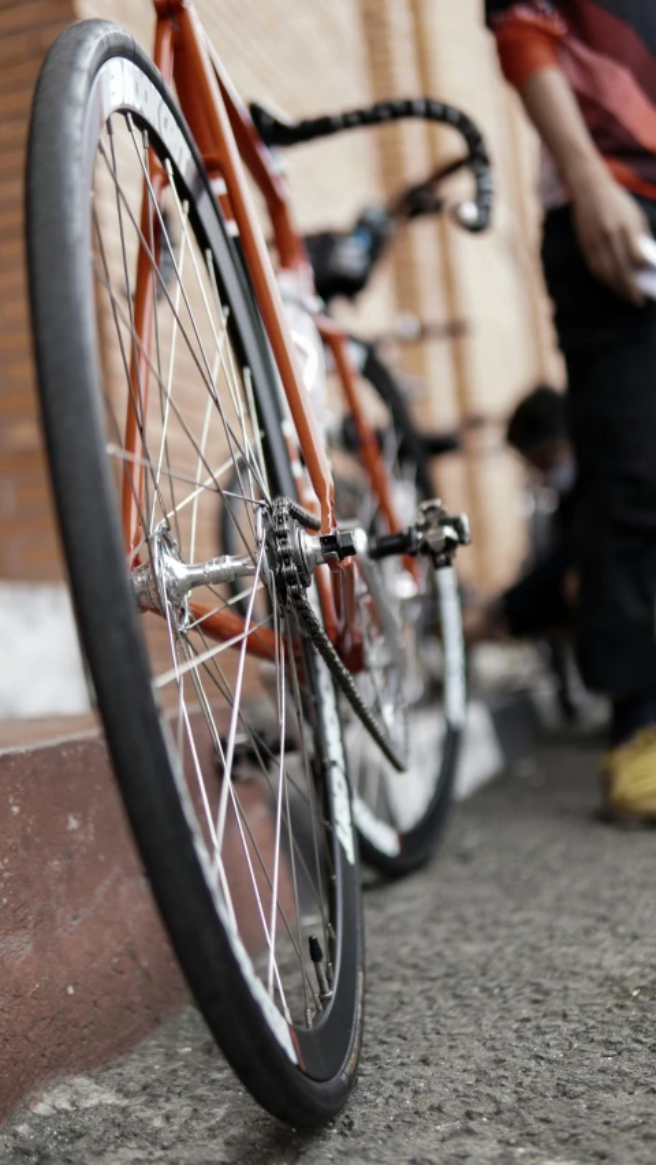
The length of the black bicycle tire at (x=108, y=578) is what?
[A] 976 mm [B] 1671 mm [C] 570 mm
C

